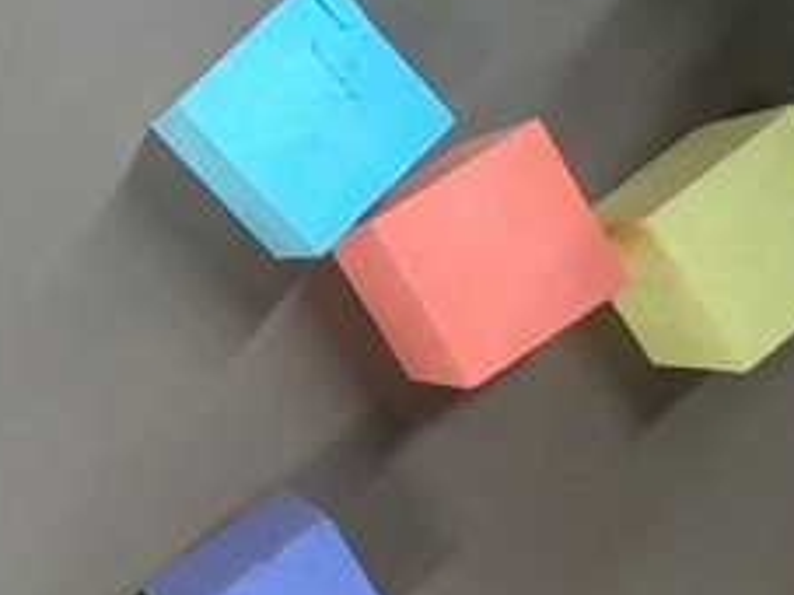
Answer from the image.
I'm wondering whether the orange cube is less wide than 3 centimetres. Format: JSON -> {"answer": false}
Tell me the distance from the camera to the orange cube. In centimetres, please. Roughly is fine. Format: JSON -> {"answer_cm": 41}
